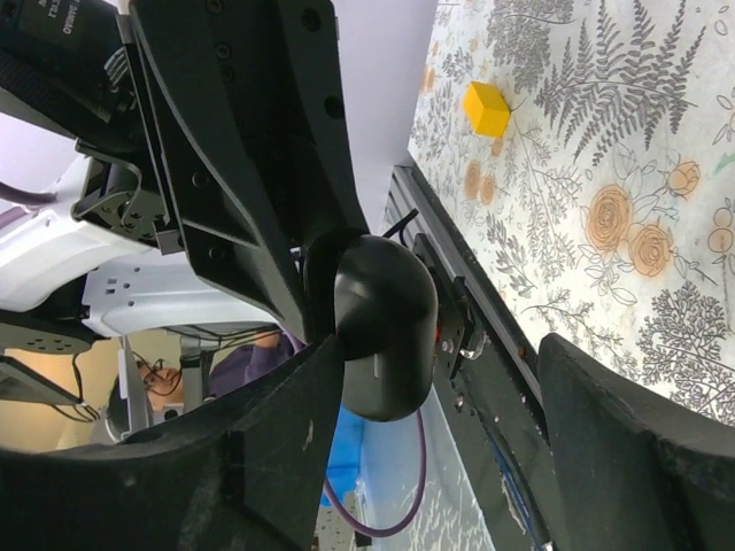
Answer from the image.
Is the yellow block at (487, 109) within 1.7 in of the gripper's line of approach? no
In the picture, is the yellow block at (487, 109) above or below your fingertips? above
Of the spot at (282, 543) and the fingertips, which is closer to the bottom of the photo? the spot at (282, 543)
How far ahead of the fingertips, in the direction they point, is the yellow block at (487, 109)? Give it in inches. 11.5
